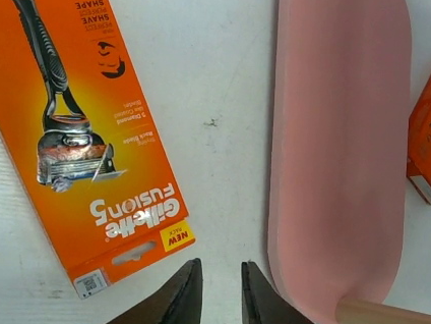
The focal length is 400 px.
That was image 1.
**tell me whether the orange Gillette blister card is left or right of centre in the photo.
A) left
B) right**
A) left

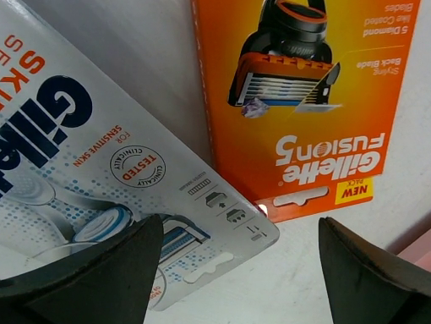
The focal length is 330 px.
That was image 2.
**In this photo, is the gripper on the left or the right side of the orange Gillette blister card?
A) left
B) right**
A) left

